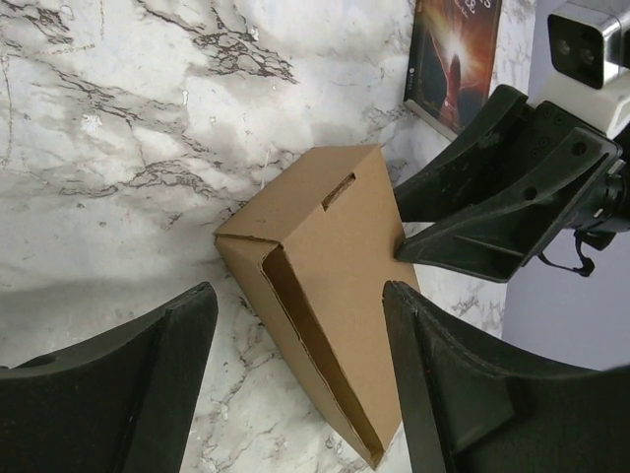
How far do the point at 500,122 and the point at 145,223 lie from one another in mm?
216

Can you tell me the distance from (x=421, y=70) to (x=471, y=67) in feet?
0.348

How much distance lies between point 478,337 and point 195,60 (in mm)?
172

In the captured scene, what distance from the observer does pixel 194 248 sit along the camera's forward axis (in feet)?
0.628

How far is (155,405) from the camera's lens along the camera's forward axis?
0.299 feet

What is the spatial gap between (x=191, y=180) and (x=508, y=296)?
65.9cm

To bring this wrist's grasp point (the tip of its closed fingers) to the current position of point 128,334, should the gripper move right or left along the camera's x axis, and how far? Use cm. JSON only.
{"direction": "left", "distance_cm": 3.8}

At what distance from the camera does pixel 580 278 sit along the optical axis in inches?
24.69

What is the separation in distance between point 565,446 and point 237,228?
0.162 m

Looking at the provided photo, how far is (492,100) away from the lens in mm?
250

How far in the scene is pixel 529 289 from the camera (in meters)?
0.671

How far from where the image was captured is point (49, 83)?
139 millimetres

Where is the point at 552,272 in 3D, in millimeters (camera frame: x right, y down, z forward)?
(398, 52, 650)

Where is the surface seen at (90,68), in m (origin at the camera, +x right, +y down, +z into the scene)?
(-0.089, -0.067, 0.149)

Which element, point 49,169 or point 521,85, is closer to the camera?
point 49,169

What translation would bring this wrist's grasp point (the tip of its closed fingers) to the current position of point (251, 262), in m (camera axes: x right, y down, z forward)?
(-0.022, -0.009, 0.019)

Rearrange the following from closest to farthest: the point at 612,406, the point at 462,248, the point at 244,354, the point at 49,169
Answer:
the point at 612,406 < the point at 49,169 < the point at 244,354 < the point at 462,248

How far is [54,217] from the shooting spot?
14.4cm

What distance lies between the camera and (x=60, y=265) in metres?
0.148

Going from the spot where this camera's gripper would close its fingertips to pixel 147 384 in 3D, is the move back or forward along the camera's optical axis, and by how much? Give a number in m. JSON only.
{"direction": "back", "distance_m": 0.062}

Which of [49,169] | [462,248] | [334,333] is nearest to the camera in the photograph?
[49,169]

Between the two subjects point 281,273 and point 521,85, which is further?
point 521,85

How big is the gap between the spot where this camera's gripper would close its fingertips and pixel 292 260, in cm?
2.4

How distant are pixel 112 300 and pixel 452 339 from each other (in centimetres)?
14.1

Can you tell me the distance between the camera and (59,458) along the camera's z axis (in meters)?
0.062

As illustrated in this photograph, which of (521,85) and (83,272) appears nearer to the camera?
(83,272)

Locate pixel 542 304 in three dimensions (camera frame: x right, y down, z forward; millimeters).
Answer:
(386, 107, 659)
